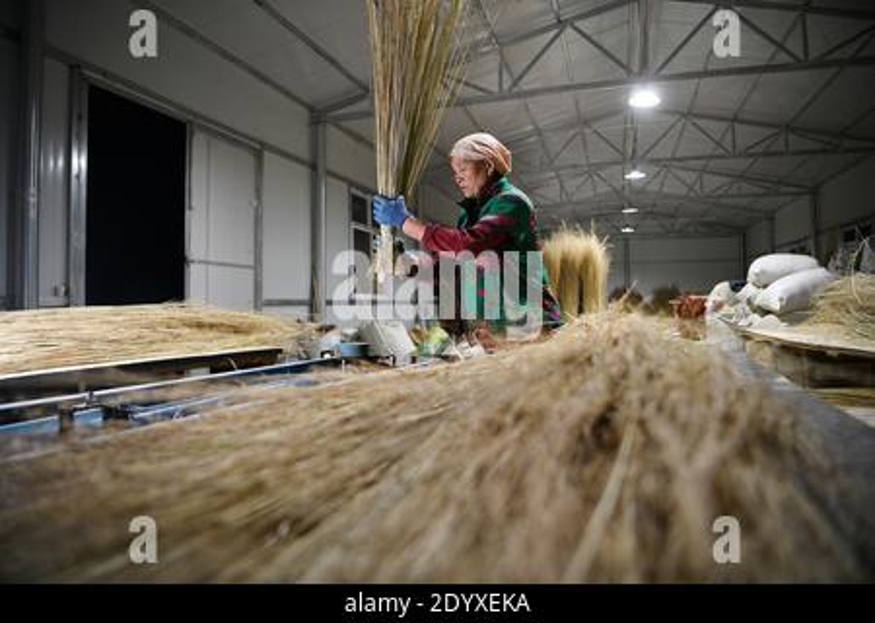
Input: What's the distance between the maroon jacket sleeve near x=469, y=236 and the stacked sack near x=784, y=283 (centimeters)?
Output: 280.5 centimeters
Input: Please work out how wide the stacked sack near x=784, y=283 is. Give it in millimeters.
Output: 431 millimeters
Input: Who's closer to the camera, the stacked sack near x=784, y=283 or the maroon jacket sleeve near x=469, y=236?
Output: the maroon jacket sleeve
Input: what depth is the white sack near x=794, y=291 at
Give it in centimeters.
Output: 396.2 centimeters
